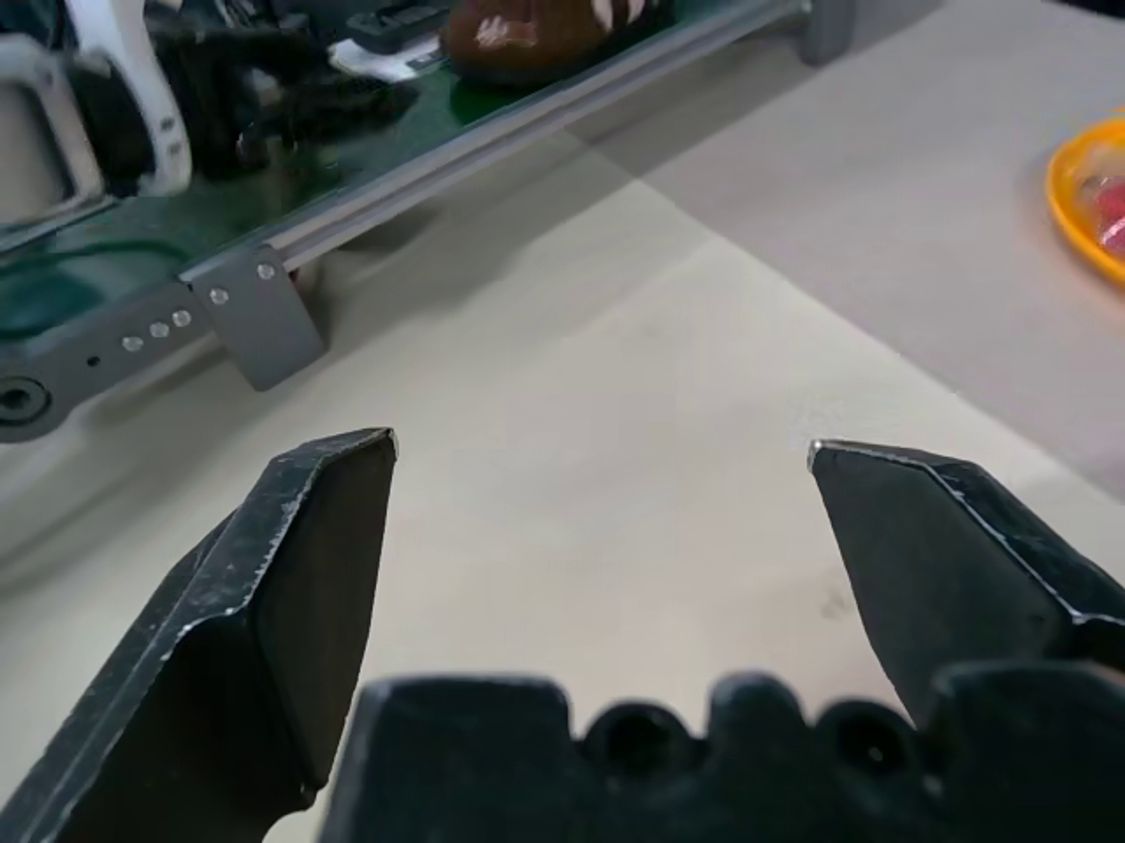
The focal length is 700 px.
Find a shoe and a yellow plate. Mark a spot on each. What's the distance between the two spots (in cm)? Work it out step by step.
Shoe: pixel (501, 43), depth ≈ 35.0 cm
Yellow plate: pixel (1076, 220), depth ≈ 33.2 cm
Gap in the image plane ≈ 29.5 cm
Depth gap = 35.0 - 33.2 = 1.8 cm
Straight-line distance = sqrt(gap in the image plane^2 + depth gap^2) = sqrt(29.5^2 + 1.8^2) = 29.6 cm
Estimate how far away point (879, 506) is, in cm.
8.7
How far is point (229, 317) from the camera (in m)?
0.30
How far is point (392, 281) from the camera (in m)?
0.39
